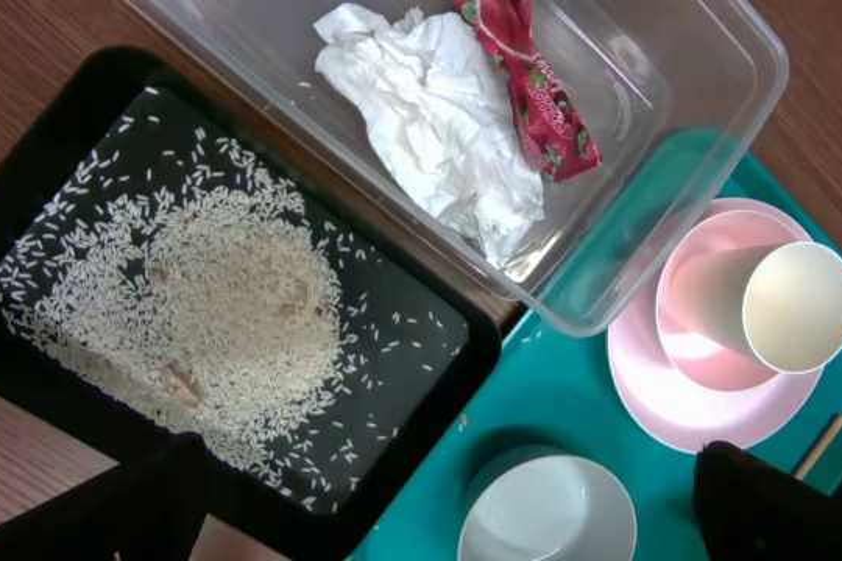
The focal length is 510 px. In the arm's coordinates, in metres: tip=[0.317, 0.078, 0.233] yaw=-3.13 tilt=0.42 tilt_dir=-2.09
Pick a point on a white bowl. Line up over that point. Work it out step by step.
White bowl: pixel (552, 513)
Spot straight below the gripper: (371, 299)
Error right in the image ≈ 0.128 m
Error up in the image ≈ -0.158 m
Image right, in the arm's axes = (cos(yaw), sin(yaw)) = (cos(-3.13), sin(-3.13)) = (-1.000, -0.012)
Image up, in the arm's axes = (-sin(yaw), cos(yaw)) = (0.012, -1.000)
Move = error right × image right + error up × image up = 0.128 × (-1.000, -0.012) + (-0.158) × (0.012, -1.000) = (-0.130, 0.156) m
New position = tip + move = (0.317, 0.078) + (-0.130, 0.156) = (0.187, 0.234) m
Length of the move = √((-0.130)² + 0.156²) = 0.203 m
Already lined up (within 0.02 m)? 0.203 ≥ 0.02, so no
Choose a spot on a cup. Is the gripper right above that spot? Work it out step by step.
Cup: pixel (799, 312)
Spot straight below the gripper: (371, 299)
Error right in the image ≈ 0.247 m
Error up in the image ≈ -0.002 m
Image right, in the arm's axes = (cos(yaw), sin(yaw)) = (cos(-3.13), sin(-3.13)) = (-1.000, -0.012)
Image up, in the arm's axes = (-sin(yaw), cos(yaw)) = (0.012, -1.000)
Move = error right × image right + error up × image up = 0.247 × (-1.000, -0.012) + (-0.002) × (0.012, -1.000) = (-0.247, -0.001) m
New position = tip + move = (0.317, 0.078) + (-0.247, -0.001) = (0.070, 0.077) m
Length of the move = √((-0.247)² + (-0.001)²) = 0.247 m
Lined up (within 0.02 m)? 0.247 ≥ 0.02, so no
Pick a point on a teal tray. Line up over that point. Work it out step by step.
Teal tray: pixel (544, 399)
Spot straight below the gripper: (371, 299)
Error right in the image ≈ 0.121 m
Error up in the image ≈ -0.074 m
Image right, in the arm's axes = (cos(yaw), sin(yaw)) = (cos(-3.13), sin(-3.13)) = (-1.000, -0.012)
Image up, in the arm's axes = (-sin(yaw), cos(yaw)) = (0.012, -1.000)
Move = error right × image right + error up × image up = 0.121 × (-1.000, -0.012) + (-0.074) × (0.012, -1.000) = (-0.122, 0.073) m
New position = tip + move = (0.317, 0.078) + (-0.122, 0.073) = (0.195, 0.151) m
Length of the move = √((-0.122)² + 0.073²) = 0.142 m
Already lined up (within 0.02 m)? 0.142 ≥ 0.02, so no
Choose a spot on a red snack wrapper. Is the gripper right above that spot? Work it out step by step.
Red snack wrapper: pixel (555, 141)
Spot straight below the gripper: (371, 299)
Error right in the image ≈ 0.100 m
Error up in the image ≈ 0.096 m
Image right, in the arm's axes = (cos(yaw), sin(yaw)) = (cos(-3.13), sin(-3.13)) = (-1.000, -0.012)
Image up, in the arm's axes = (-sin(yaw), cos(yaw)) = (0.012, -1.000)
Move = error right × image right + error up × image up = 0.100 × (-1.000, -0.012) + 0.096 × (0.012, -1.000) = (-0.099, -0.097) m
New position = tip + move = (0.317, 0.078) + (-0.099, -0.097) = (0.218, -0.019) m
Length of the move = √((-0.099)² + (-0.097)²) = 0.139 m
Lined up (within 0.02 m)? 0.139 ≥ 0.02, so no
